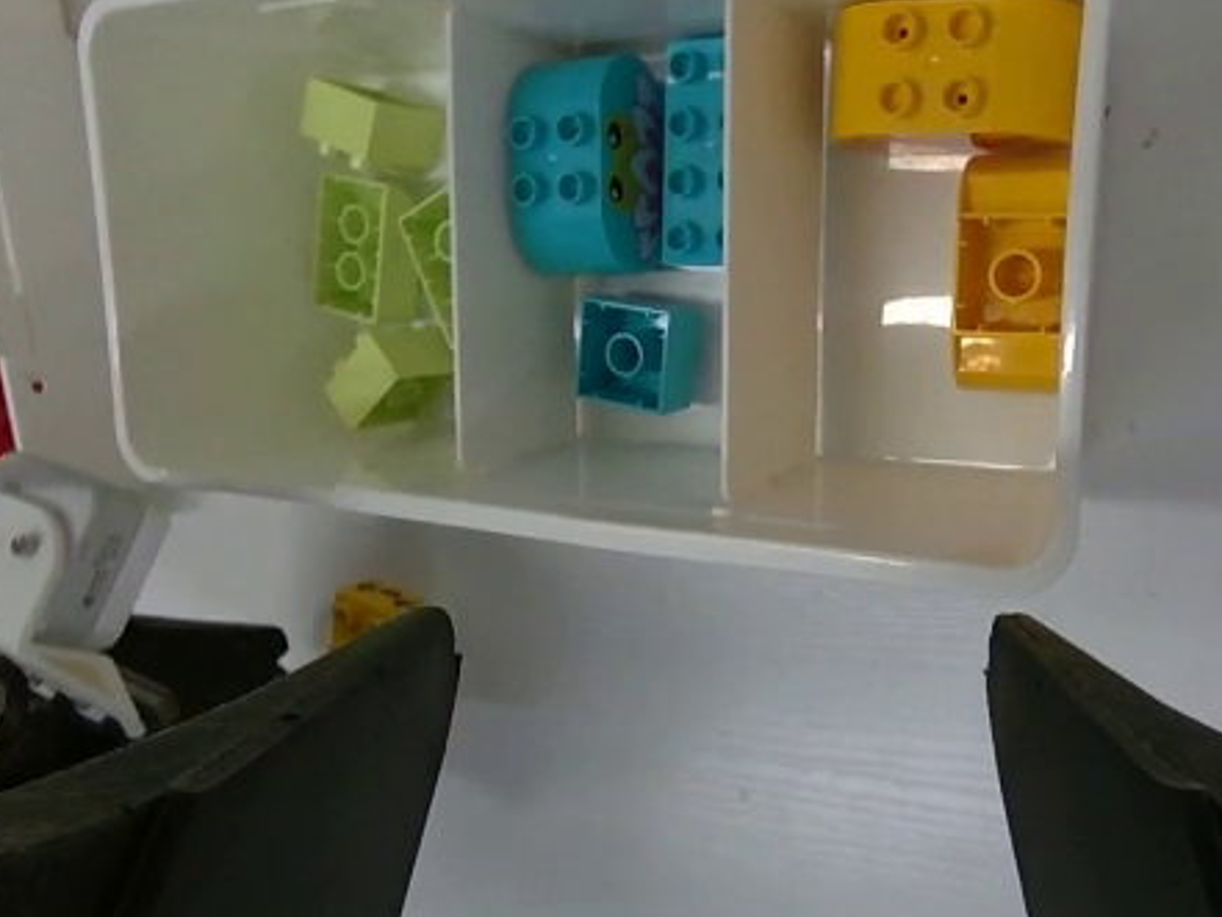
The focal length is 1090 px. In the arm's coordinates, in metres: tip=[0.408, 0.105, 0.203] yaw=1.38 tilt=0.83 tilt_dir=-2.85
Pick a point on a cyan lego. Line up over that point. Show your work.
Cyan lego: at (583, 117)
Going straight down, the gripper lands at: (1022, 478)
Offset right in the image ≈ -0.115 m
Offset up in the image ≈ 0.098 m
Image right, in the arm's axes = (cos(yaw), sin(yaw)) = (cos(1.38), sin(1.38)) = (0.190, 0.982)
Image up, in the arm's axes = (-sin(yaw), cos(yaw)) = (-0.982, 0.190)
Move = offset right × image right + offset up × image up = -0.115 × (0.190, 0.982) + 0.098 × (-0.982, 0.190) = (-0.118, -0.094) m
Goal = tip + move = (0.408, 0.105) + (-0.118, -0.094) = (0.290, 0.011) m
Length of the move = √((-0.118)² + (-0.094)²) = 0.151 m
Lined up before moving (within 0.02 m)? 0.151 ≥ 0.02, so no
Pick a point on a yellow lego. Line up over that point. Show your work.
Yellow lego: at (929, 67)
Going straight down, the gripper lands at: (1022, 478)
Offset right in the image ≈ -0.018 m
Offset up in the image ≈ 0.103 m
Image right, in the arm's axes = (cos(yaw), sin(yaw)) = (cos(1.38), sin(1.38)) = (0.190, 0.982)
Image up, in the arm's axes = (-sin(yaw), cos(yaw)) = (-0.982, 0.190)
Move = offset right × image right + offset up × image up = -0.018 × (0.190, 0.982) + 0.103 × (-0.982, 0.190) = (-0.105, 0.002) m
Goal = tip + move = (0.408, 0.105) + (-0.105, 0.002) = (0.303, 0.107) m
Length of the move = √((-0.105)² + 0.002²) = 0.105 m
Lined up before moving (within 0.02 m)? 0.105 ≥ 0.02, so no
